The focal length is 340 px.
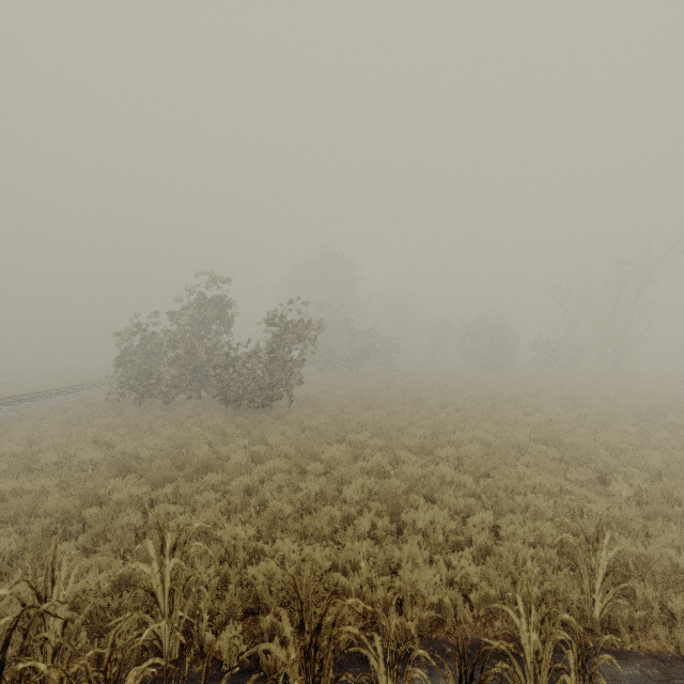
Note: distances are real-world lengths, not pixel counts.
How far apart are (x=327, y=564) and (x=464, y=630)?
189 centimetres

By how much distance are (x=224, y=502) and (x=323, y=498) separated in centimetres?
197

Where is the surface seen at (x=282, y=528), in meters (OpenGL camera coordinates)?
(-1.13, -3.55, -6.50)

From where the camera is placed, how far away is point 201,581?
482 cm

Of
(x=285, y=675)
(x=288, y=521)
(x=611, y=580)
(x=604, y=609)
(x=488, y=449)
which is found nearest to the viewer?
(x=285, y=675)

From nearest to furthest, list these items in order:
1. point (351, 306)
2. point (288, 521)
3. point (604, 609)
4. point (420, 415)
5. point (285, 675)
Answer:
point (285, 675)
point (604, 609)
point (288, 521)
point (420, 415)
point (351, 306)

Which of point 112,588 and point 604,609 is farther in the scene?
point 112,588

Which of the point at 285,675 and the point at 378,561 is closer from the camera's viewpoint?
the point at 285,675

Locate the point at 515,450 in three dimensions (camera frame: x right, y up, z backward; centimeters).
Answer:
(510, -319, -1005)

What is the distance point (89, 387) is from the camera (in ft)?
81.1

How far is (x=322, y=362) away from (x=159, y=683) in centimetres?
3232

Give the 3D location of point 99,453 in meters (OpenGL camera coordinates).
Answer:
(-7.00, -3.23, -9.88)

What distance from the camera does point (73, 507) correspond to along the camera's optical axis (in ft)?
21.9

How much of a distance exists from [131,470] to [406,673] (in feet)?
29.9

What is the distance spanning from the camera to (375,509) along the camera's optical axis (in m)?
6.85

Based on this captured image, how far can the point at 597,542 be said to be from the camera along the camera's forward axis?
421 cm

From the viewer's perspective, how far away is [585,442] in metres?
9.41

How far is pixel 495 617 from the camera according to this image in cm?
445

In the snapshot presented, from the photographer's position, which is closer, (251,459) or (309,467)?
(309,467)

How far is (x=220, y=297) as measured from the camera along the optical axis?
16891 millimetres

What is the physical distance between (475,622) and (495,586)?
544 millimetres

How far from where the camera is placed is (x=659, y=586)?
4.32m
